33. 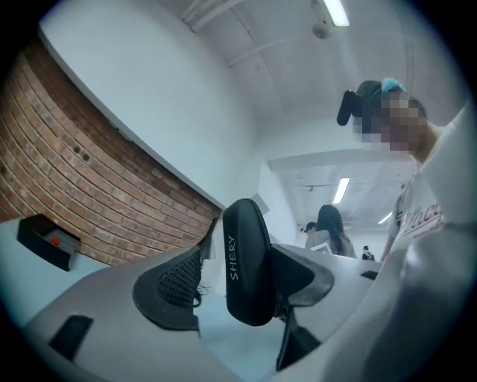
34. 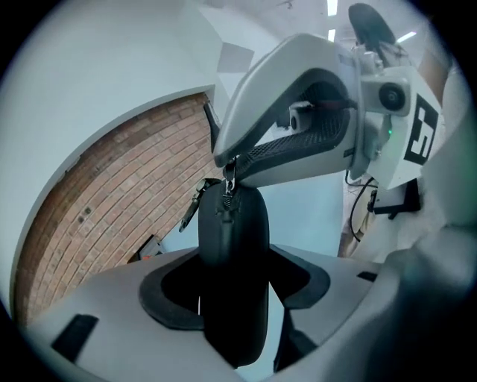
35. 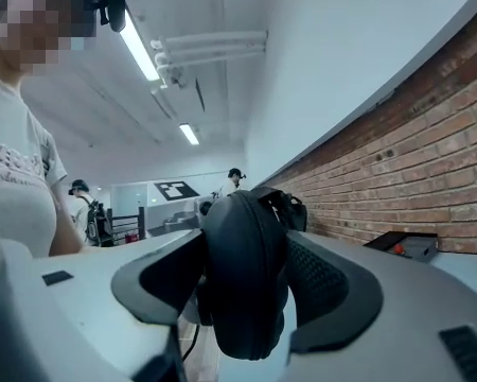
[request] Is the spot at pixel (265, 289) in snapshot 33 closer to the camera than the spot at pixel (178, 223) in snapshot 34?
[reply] yes
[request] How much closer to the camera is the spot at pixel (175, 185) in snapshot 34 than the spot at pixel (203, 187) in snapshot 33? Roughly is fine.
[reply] 0.12 m
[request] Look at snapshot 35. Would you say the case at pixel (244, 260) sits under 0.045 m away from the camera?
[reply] no
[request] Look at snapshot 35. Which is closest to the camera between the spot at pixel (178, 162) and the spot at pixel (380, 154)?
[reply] the spot at pixel (380, 154)
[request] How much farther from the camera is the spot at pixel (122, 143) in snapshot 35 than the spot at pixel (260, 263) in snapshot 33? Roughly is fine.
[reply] 3.97 m
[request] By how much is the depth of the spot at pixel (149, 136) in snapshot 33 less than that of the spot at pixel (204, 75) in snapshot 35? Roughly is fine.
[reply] 1.70 m
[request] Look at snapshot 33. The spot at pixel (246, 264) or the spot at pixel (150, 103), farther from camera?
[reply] the spot at pixel (150, 103)
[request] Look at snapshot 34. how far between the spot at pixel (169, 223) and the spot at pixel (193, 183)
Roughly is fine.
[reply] approx. 0.33 m
